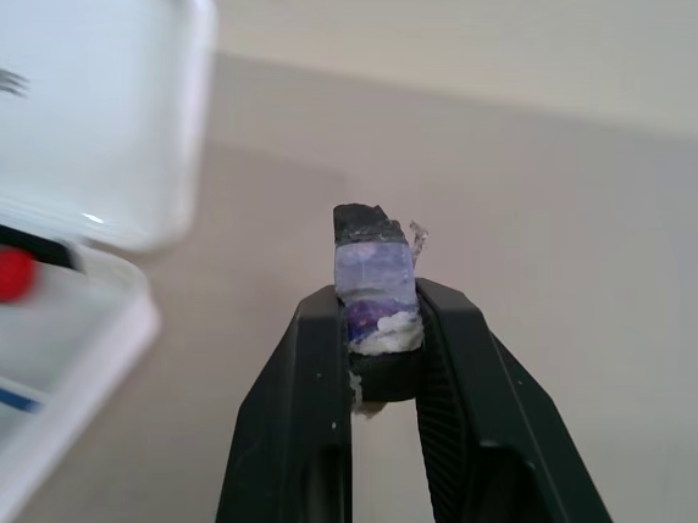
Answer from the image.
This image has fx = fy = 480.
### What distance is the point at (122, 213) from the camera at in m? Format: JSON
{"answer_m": 0.153}

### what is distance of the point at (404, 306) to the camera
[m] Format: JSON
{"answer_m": 0.082}

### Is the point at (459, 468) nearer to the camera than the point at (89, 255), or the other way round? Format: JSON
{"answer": "point at (459, 468)"}

